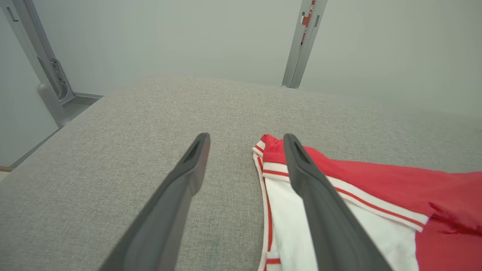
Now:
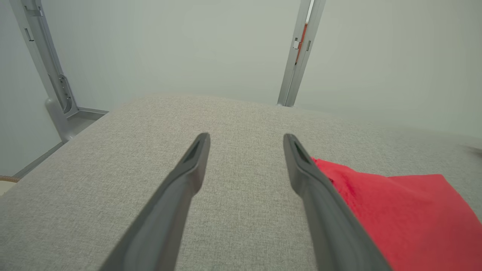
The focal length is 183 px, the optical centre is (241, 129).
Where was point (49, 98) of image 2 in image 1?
[42, 84]
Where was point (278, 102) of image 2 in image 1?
[283, 82]
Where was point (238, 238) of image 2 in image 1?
[248, 237]
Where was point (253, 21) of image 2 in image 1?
out of view
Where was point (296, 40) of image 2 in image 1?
[303, 14]
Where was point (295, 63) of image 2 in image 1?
[302, 40]
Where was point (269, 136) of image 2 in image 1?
[277, 121]
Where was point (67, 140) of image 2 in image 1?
[62, 127]
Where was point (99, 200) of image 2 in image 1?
[93, 197]
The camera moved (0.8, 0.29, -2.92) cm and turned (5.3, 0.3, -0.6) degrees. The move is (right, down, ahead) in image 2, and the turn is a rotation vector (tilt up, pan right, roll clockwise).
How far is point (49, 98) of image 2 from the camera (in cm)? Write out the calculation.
Match in image 1: (42, 84)
Lens distortion: too large to triangulate
Estimated depth ≈ 59.3 cm
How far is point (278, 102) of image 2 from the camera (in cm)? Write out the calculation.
Match in image 1: (283, 82)
Lens distortion: small
Without the rotation = (283, 82) rotated by (-5.3, -0.3, 0.6) degrees = (282, 100)
Parallax in x = 282 - 278 = 4 px, too small to triangulate
Estimated depth ≈ 80.0 cm
